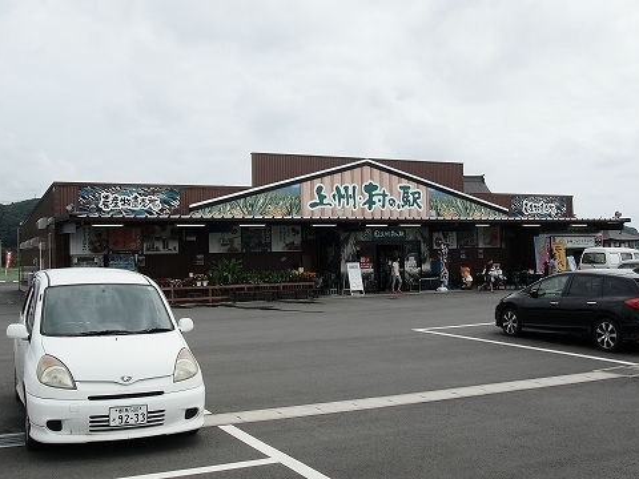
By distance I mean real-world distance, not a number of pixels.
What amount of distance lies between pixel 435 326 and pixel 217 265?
12.3 m

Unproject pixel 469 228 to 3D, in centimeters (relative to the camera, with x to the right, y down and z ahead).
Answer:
(747, -56, 3289)

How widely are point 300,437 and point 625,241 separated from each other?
3792 centimetres

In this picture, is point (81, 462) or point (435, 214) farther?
point (435, 214)

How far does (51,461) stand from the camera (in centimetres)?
599

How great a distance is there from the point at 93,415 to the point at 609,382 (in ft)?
23.5

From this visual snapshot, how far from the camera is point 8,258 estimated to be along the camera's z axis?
2387 inches

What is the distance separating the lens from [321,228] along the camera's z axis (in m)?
30.0

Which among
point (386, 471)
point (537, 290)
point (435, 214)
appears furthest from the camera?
point (435, 214)

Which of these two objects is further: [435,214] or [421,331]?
[435,214]

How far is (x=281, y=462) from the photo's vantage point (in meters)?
5.91

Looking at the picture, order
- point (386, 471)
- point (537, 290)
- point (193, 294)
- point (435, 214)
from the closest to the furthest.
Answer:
point (386, 471) < point (537, 290) < point (193, 294) < point (435, 214)

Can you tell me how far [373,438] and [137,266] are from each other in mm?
21078

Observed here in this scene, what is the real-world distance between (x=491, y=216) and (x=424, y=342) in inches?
811

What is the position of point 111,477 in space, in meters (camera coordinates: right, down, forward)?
(-1.75, 2.00, 5.53)

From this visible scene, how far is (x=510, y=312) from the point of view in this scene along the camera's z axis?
14408 mm

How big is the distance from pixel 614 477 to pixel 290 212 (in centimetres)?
2365

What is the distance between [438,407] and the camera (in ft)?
26.4

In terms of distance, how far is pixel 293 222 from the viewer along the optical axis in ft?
89.4

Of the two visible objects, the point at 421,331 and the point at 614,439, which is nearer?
the point at 614,439

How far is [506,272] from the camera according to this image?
34.4 m

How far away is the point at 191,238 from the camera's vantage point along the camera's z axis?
27.4 metres

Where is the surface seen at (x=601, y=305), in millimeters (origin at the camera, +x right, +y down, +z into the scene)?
(5203, 1218, 12204)
